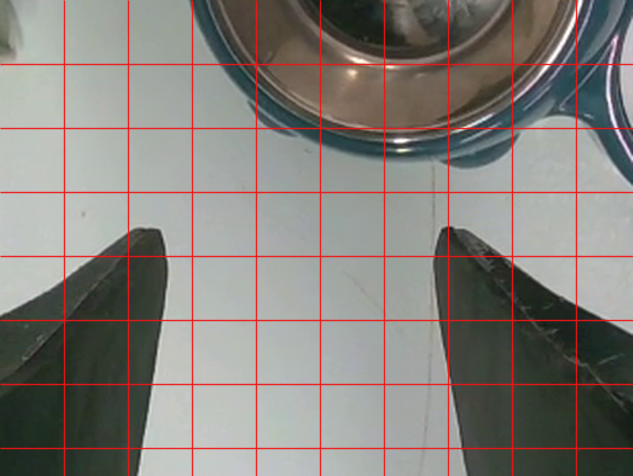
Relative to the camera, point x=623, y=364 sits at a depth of 8.4cm.
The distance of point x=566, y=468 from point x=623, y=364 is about 1.3cm.
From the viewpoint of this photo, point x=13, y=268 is 37.7cm away.
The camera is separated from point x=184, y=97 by 33.2cm.
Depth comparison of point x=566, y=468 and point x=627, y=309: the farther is point x=627, y=309.
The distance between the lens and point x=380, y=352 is 35.4cm.
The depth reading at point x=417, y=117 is 26.2cm.
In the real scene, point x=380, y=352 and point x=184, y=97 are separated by 13.8cm, point to point.
